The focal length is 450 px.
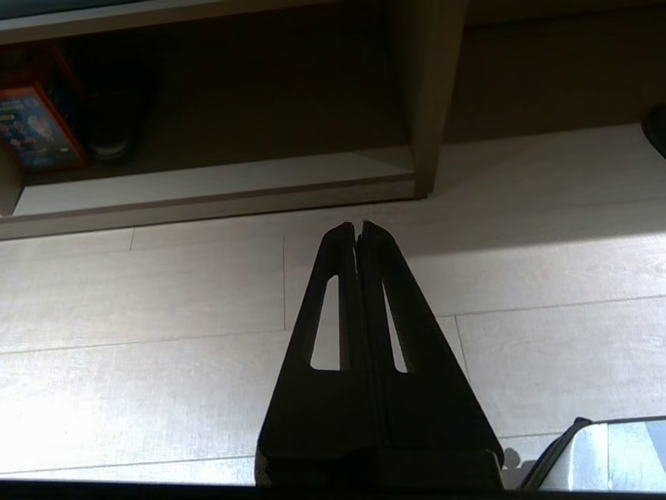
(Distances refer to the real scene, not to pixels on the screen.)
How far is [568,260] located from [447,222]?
217 mm

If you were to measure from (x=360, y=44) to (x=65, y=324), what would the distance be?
0.860 meters

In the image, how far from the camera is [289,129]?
0.921m

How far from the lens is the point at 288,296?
809 millimetres

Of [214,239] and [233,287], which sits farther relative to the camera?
[214,239]

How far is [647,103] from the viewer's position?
0.989 m

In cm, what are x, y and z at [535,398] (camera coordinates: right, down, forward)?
(30.4, 22.4, 68.8)

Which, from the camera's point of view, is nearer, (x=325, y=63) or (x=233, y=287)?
(x=233, y=287)

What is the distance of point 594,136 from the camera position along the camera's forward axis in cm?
95.4

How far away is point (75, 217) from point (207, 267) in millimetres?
284

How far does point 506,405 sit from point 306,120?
63.7cm

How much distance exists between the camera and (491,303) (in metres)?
0.775

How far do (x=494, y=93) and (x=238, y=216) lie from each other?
63.9 centimetres

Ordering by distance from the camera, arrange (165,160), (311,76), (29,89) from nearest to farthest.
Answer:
1. (29,89)
2. (165,160)
3. (311,76)

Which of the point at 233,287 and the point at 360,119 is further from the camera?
the point at 360,119

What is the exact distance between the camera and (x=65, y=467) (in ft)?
2.226

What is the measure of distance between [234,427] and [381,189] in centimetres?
49.2

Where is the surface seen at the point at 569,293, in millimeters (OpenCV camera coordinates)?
(397, 73, 774)

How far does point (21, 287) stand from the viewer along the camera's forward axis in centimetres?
85.8

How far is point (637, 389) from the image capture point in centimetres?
68.5

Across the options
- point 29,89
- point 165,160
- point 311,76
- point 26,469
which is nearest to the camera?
point 26,469

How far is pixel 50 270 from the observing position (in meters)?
0.872

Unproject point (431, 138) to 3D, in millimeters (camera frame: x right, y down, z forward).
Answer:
(164, -187, 769)
